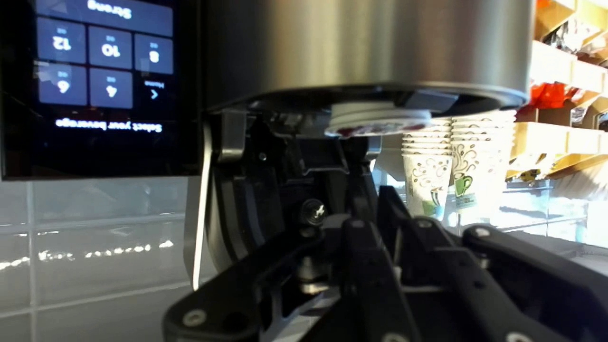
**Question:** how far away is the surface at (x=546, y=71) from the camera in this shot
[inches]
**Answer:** around 23.2 in

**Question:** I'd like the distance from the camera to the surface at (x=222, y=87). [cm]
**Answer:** around 15.4 cm

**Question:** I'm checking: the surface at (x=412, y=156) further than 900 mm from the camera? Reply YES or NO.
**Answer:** NO

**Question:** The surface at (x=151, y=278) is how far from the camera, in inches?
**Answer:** around 19.9 in

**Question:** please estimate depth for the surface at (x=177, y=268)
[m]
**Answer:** around 0.522 m

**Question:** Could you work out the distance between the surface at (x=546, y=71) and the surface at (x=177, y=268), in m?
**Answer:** around 0.678 m

